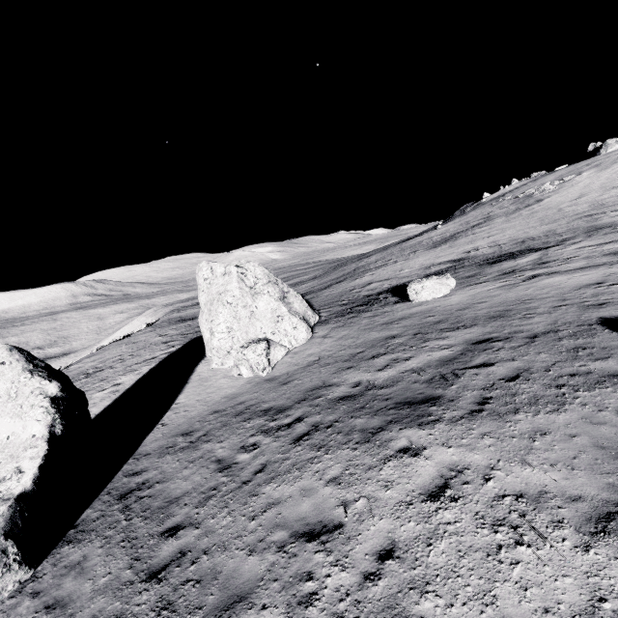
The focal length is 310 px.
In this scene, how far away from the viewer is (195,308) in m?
64.6

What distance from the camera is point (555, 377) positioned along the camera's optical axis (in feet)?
24.9

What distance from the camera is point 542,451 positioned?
18.4 ft

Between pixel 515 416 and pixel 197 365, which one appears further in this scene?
pixel 197 365

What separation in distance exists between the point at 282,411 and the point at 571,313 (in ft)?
35.2

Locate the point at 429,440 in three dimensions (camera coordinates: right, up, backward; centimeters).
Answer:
(258, -283, -664)

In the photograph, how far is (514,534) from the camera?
455 cm

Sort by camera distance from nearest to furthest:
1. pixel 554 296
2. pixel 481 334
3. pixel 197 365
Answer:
1. pixel 481 334
2. pixel 554 296
3. pixel 197 365

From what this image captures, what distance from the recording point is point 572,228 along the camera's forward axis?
2550 centimetres

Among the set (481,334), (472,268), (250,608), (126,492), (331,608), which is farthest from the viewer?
(472,268)

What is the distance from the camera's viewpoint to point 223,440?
10453mm

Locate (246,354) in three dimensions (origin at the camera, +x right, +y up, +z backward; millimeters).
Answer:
(-2975, -2191, -14758)

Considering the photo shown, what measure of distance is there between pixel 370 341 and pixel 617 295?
9160 millimetres

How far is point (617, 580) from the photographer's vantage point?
3.74 meters

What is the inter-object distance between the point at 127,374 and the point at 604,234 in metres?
37.1

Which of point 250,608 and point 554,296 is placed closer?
point 250,608

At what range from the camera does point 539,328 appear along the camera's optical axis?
10.4 meters

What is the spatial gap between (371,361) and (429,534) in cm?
723

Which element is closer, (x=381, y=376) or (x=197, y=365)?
(x=381, y=376)

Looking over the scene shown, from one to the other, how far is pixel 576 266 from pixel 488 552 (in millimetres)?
16826

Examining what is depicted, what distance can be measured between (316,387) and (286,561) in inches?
251

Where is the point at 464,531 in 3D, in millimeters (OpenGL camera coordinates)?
(2433, -3472, -4820)

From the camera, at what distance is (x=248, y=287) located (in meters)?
16.7
